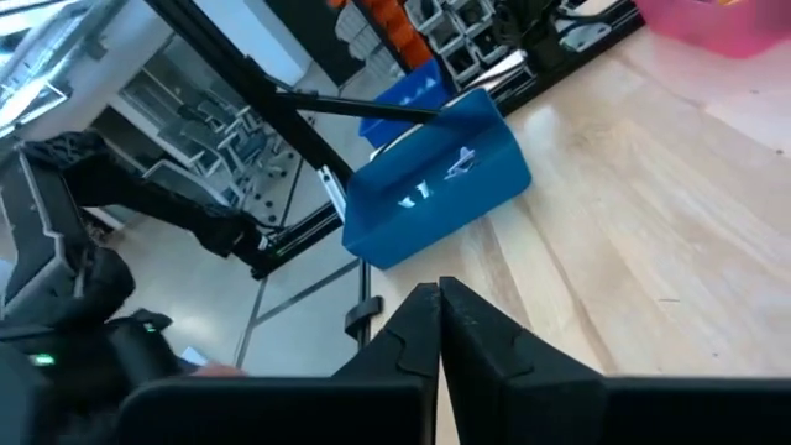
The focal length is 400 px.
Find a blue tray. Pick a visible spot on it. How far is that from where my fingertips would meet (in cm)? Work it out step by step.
Where the fingertips would meet: at (435, 294), depth: about 10.9 cm
Blue tray: at (399, 224), depth: about 49.7 cm
Forward = object depth - fingertip depth = 49.7 - 10.9 = 38.8 cm
Right of the fingertips: about -0.7 cm
Down from the fingertips: about -2.0 cm
Distance = sqrt(forward^2 + right^2 + down^2) = sqrt(38.8^2 + (-0.7)^2 + (-2.0)^2) = 38.9 cm
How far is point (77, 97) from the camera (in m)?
4.278
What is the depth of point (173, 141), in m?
4.117
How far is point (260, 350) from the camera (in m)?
2.294
